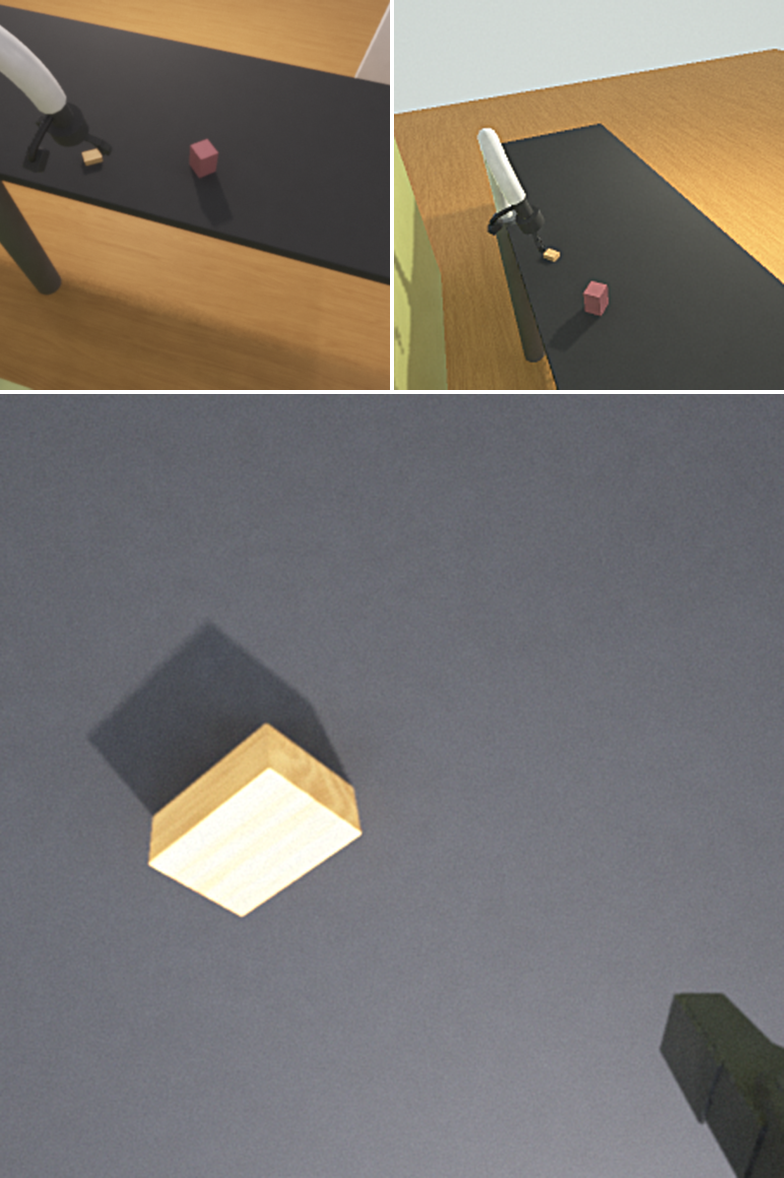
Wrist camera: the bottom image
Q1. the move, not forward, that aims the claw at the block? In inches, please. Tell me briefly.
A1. Needs 0.4 inches to the left and 0.1 inches up to point at the block.

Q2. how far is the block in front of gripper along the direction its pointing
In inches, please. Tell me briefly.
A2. Estimated 2.2 inches.

